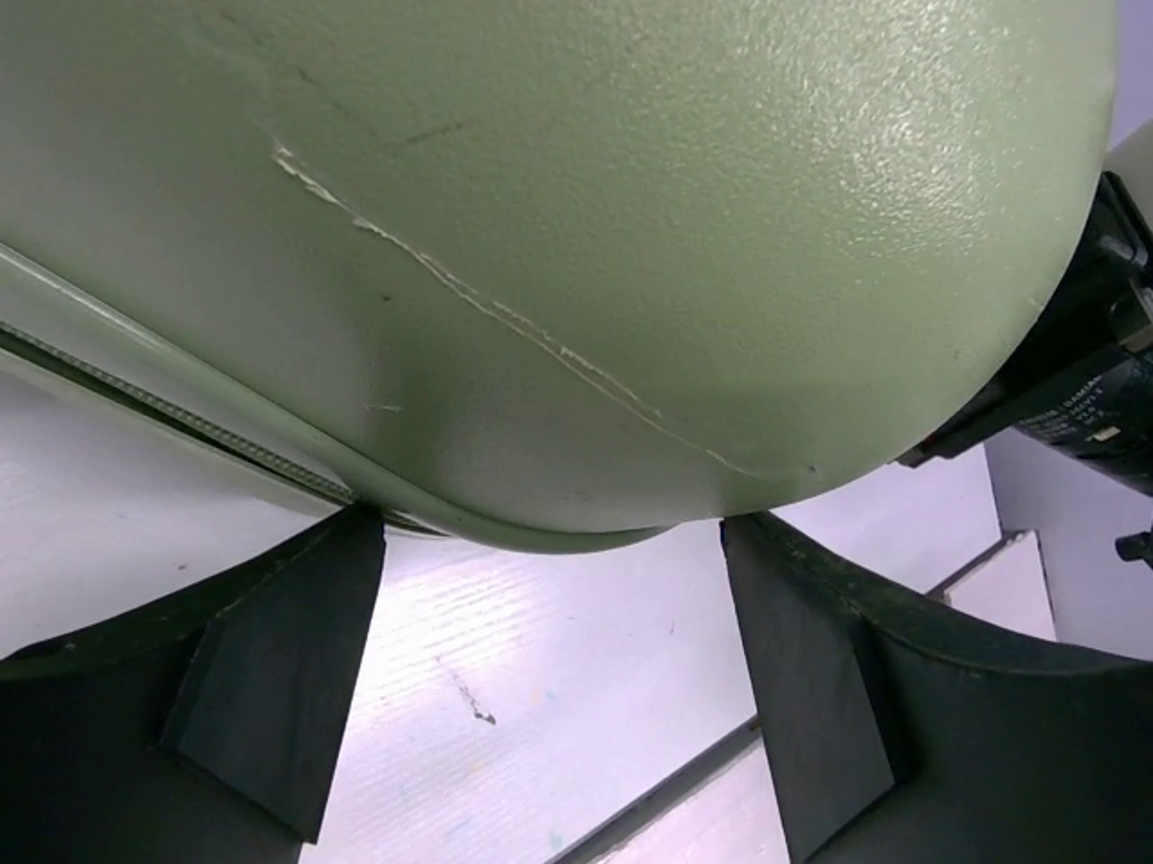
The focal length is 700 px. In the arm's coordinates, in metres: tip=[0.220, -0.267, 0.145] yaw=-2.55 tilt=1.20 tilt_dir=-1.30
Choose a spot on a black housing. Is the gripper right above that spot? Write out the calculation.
Black housing: pixel (1063, 342)
Where the gripper would land: (559, 522)
Error right in the image ≈ 0.142 m
Error up in the image ≈ 0.055 m
Image right, in the arm's axes = (cos(yaw), sin(yaw)) = (cos(-2.55), sin(-2.55)) = (-0.830, -0.558)
Image up, in the arm's axes = (-sin(yaw), cos(yaw)) = (0.558, -0.830)
Move = error right × image right + error up × image up = 0.142 × (-0.830, -0.558) + 0.055 × (0.558, -0.830) = (-0.087, -0.125) m
Goal = tip + move = (0.220, -0.267) + (-0.087, -0.125) = (0.133, -0.392) m
Distance to move = √((-0.087)² + (-0.125)²) = 0.152 m
Lined up (within 0.02 m)? 0.152 ≥ 0.02, so no
